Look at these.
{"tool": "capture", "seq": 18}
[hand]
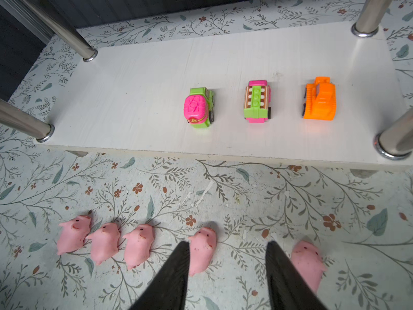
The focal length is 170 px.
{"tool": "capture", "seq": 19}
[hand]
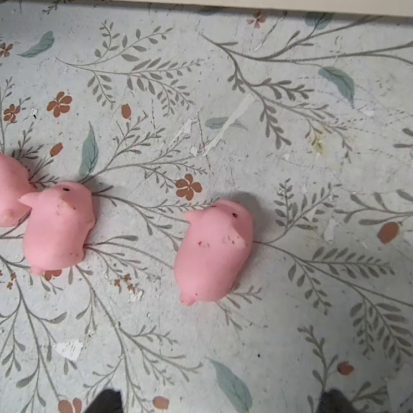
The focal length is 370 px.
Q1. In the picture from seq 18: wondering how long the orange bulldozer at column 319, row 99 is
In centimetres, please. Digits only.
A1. 4

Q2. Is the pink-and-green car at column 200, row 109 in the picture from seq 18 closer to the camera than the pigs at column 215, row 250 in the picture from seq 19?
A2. no

